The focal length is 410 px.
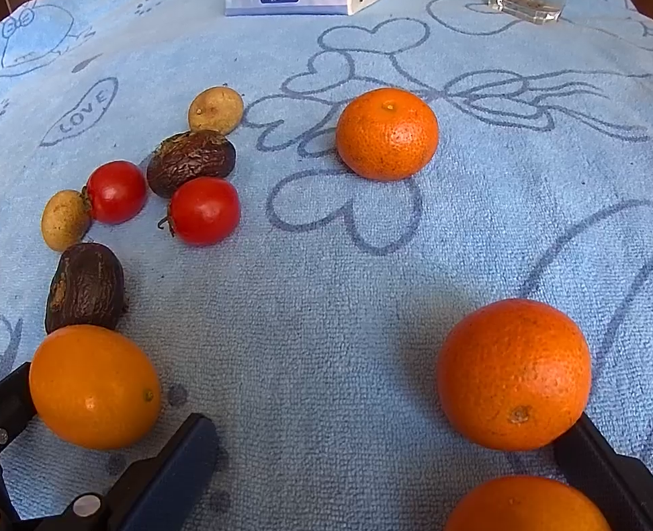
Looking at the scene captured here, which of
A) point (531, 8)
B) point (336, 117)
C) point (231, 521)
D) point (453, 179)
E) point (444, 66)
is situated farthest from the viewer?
point (531, 8)

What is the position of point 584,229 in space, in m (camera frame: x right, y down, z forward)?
(0.097, -0.016, 0.135)

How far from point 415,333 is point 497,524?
0.213 feet

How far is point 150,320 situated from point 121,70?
261 millimetres

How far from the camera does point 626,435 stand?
0.09 metres

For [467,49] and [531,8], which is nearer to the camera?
[467,49]

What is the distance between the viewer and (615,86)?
0.20m

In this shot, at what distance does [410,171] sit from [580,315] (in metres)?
0.08

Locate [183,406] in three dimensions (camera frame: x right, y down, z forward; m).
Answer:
(-0.045, 0.042, 0.117)

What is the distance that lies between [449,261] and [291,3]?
0.27 meters

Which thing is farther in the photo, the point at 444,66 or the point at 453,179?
the point at 444,66

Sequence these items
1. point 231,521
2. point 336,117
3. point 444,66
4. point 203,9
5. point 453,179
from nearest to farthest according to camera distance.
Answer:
point 231,521, point 453,179, point 336,117, point 444,66, point 203,9

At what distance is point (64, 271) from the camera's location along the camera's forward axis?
0.13 meters

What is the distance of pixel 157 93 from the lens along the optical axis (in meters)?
0.25

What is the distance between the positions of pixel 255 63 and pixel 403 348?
0.708 feet

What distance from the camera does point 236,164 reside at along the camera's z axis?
0.18 metres

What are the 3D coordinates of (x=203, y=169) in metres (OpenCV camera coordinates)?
(-0.050, -0.039, 0.157)

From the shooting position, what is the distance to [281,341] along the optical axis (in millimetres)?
127

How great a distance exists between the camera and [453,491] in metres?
0.09

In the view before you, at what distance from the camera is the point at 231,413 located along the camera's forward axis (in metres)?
0.11

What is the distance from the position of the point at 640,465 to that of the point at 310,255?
0.12 m

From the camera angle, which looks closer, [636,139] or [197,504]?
[197,504]

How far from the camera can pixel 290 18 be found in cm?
29.0
